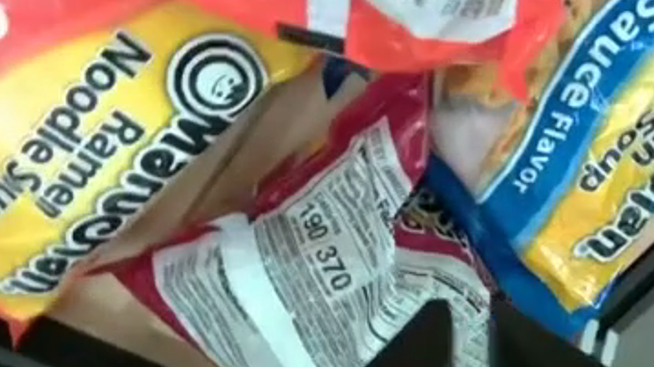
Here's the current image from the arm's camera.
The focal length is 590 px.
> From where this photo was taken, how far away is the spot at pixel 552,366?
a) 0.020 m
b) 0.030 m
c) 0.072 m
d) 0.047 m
c
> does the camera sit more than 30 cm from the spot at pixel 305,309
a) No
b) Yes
a
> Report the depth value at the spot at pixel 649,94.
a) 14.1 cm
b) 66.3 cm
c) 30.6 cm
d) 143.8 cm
a
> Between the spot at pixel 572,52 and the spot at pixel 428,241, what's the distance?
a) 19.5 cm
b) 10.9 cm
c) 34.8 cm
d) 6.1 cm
d
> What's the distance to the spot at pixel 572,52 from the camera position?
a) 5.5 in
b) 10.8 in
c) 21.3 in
a
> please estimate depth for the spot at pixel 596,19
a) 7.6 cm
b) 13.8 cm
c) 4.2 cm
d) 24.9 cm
b
